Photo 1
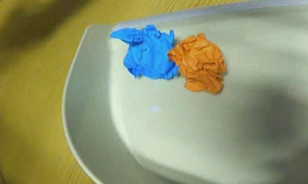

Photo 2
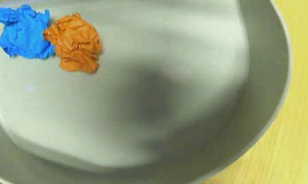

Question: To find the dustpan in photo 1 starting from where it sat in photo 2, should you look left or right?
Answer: Right

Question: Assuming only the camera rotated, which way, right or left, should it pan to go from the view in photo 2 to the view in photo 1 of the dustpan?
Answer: Left

